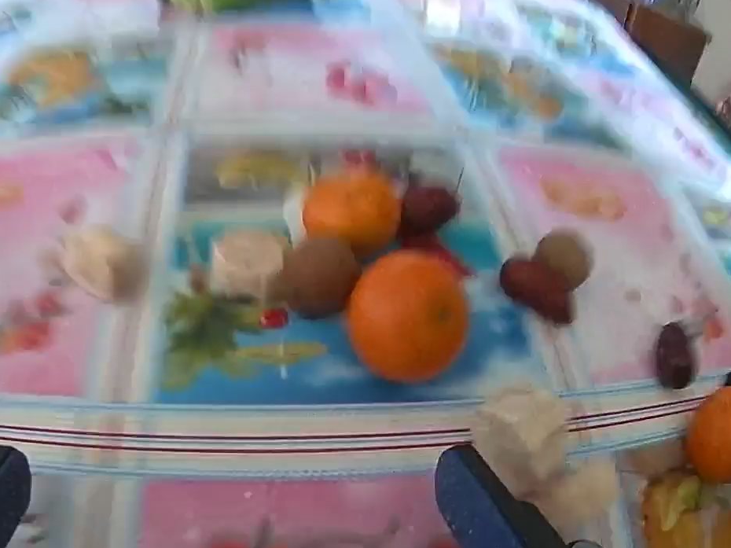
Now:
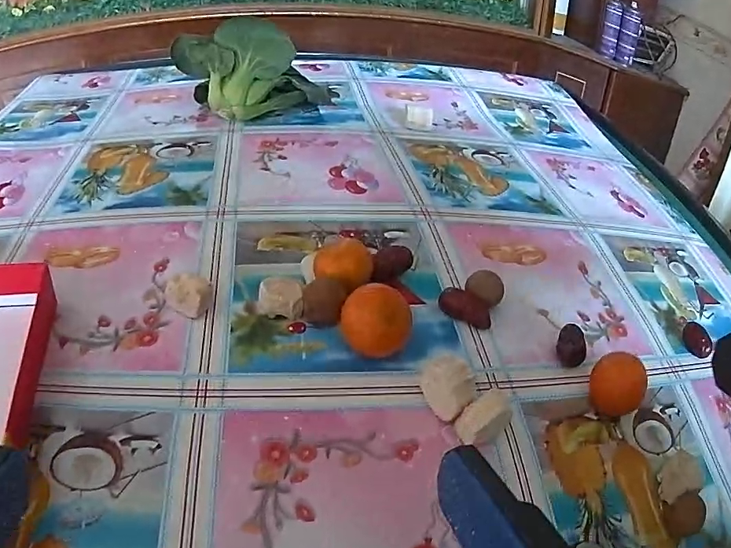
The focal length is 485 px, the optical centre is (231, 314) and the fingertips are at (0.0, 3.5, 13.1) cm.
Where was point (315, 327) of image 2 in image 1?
[303, 317]
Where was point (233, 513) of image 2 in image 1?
out of view
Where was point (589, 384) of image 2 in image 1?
[698, 416]
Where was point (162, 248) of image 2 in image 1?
[79, 185]
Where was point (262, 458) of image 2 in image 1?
out of view
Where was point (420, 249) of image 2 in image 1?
[462, 186]
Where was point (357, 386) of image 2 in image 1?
[370, 431]
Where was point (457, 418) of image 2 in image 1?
[539, 494]
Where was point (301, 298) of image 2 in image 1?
[281, 270]
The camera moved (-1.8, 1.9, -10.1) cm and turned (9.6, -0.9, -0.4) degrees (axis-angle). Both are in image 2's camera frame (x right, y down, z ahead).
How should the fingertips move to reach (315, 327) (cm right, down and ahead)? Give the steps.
Match in image 1: (303, 317)
Lens distortion: small
With the camera's turn undone = (303, 317) rotated by (-9.6, 0.9, 0.4) degrees = (312, 400)
Disparity in y = 400 - 327 = 73 px
Pixels from centre = 400 - 314 = 86 px
Depth = (focal length · move down - pixels from centre · move ahead) / disparity = (485 · 1.9 - 86 · (-10.1)) / 73 = (921.5 - (-868.6)) / 73 = 1790.1 / 73 = 24.5 cm
Right of the camera = (x - centre x) · depth / focal length = (315 - 231) · 24.5 / 485 = 4.2 cm
Down from the camera = (y - centre y) · depth / focal length = (327 - 314) · 24.5 / 485 = 0.7 cm
From the fingertips = (right, down, depth) - fingertips = (4.2, 0.7, 24.5) - (0.0, 3.5, 13.1) = (4.2, -2.8, 11.4) cm
Between the fingers? no
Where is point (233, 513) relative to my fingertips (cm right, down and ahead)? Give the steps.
Match in image 1: out of view, so can't triangulate
Depth ≈ 17.8 cm
Right of the camera ≈ 0.1 cm
Down from the camera ≈ 7.7 cm
From the fingertips = (right, down, depth) - fingertips = (0.1, 7.7, 17.8) - (0.0, 3.5, 13.1) = (0.1, 4.2, 4.7) cm
Between the fingers? no
